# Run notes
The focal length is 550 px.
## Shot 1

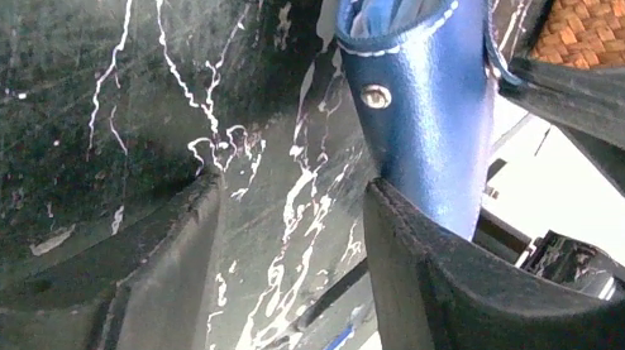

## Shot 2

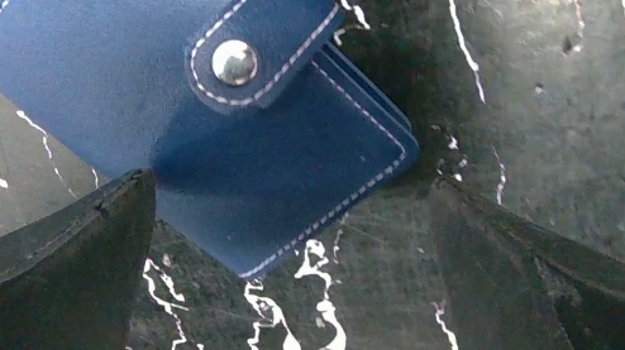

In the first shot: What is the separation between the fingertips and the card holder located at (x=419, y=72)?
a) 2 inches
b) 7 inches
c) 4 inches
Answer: a
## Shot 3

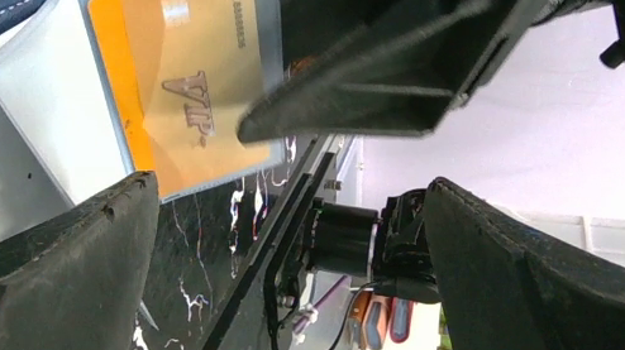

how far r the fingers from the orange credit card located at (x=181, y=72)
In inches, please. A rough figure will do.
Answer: 3 inches
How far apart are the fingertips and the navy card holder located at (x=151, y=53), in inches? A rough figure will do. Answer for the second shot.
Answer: 2 inches
